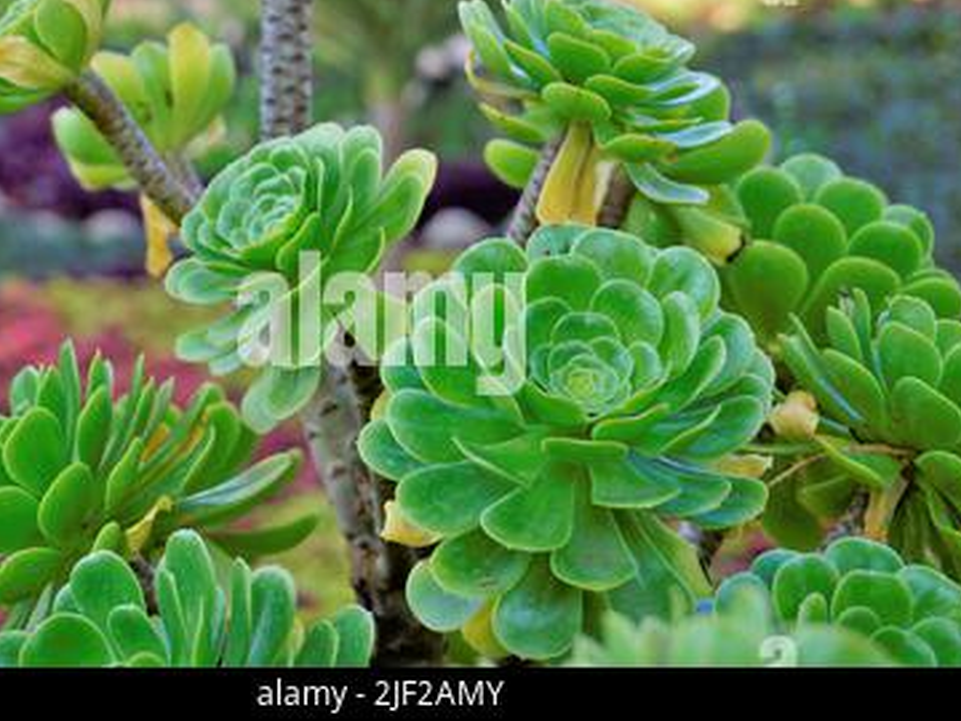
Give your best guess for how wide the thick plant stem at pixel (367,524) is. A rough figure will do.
2 cm
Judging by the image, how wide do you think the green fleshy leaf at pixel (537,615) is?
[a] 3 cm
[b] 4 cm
[a] 3 cm
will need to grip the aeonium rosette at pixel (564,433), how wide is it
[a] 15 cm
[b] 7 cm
[a] 15 cm
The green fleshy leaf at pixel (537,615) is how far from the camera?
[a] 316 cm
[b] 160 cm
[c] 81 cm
[c] 81 cm
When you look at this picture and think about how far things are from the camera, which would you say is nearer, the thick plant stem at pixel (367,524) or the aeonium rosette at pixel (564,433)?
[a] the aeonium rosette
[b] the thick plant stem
[a] the aeonium rosette
